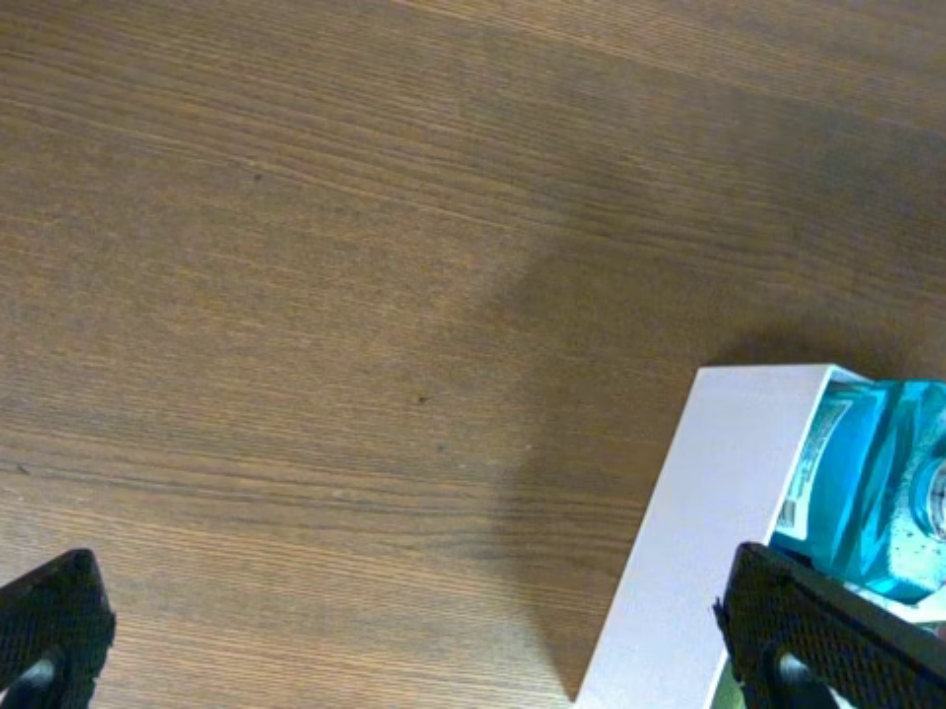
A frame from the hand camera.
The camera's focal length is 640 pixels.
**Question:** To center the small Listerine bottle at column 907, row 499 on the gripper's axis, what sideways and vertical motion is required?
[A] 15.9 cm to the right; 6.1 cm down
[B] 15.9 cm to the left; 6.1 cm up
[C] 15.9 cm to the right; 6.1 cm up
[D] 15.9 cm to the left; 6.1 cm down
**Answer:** A

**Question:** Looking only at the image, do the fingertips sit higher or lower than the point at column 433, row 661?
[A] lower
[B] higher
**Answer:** B

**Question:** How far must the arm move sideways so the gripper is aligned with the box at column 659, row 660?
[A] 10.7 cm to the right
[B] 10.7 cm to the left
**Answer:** A

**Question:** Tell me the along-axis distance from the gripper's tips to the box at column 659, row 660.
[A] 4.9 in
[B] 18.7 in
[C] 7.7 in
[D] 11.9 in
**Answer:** A

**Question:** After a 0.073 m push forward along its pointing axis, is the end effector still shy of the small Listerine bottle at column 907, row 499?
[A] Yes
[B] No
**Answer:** A

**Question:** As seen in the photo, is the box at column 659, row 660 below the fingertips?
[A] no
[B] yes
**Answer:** B

